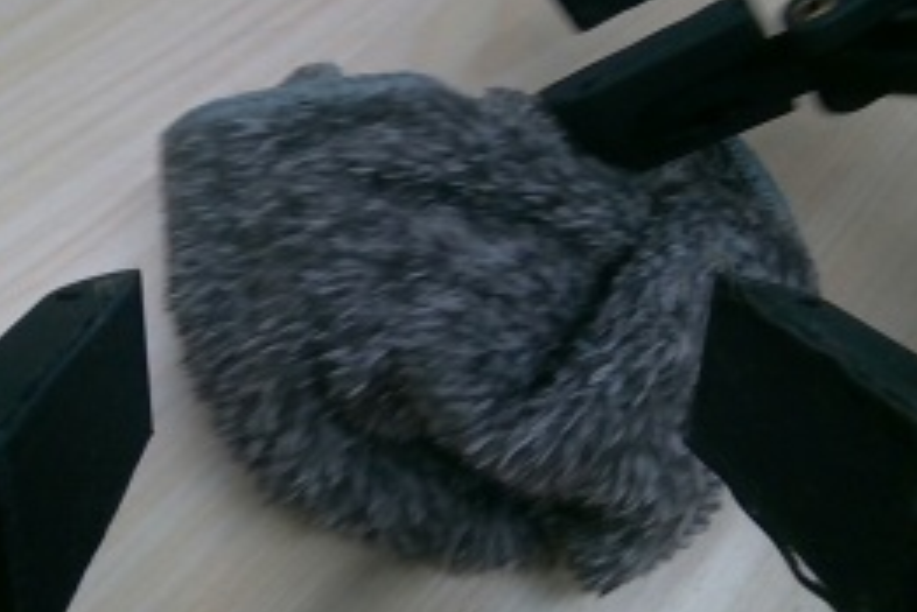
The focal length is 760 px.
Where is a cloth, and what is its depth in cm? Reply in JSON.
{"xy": [404, 333], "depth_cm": 13.4}
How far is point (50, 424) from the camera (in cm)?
7.4
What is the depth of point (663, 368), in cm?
13.1
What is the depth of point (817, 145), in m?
0.23
